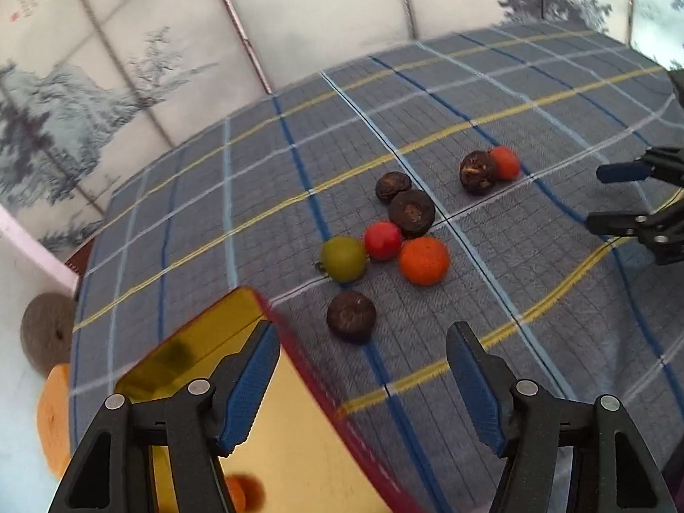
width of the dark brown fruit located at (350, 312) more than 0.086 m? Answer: no
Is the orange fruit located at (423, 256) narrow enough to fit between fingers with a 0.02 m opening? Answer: no
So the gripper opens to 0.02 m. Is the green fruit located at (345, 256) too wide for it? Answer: yes
